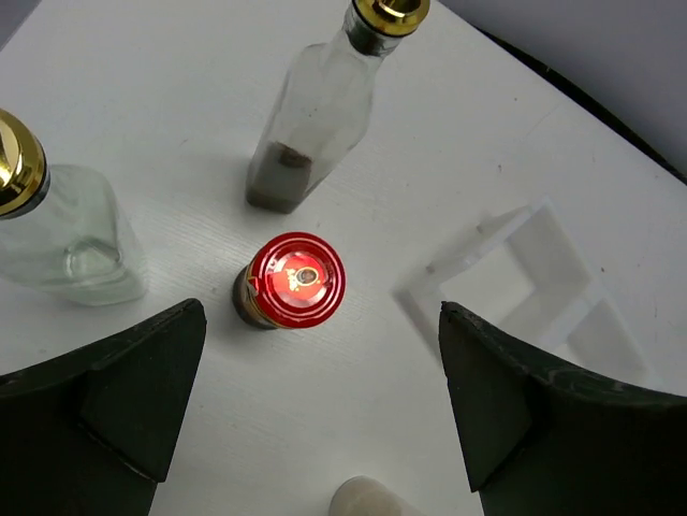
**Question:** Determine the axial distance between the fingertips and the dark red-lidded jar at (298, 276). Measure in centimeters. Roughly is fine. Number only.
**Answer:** 9

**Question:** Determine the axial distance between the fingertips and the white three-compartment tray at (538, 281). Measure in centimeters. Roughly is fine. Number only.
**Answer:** 23

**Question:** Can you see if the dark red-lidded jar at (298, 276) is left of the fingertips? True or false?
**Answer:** True

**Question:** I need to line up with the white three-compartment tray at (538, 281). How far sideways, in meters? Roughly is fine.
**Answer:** right 0.25

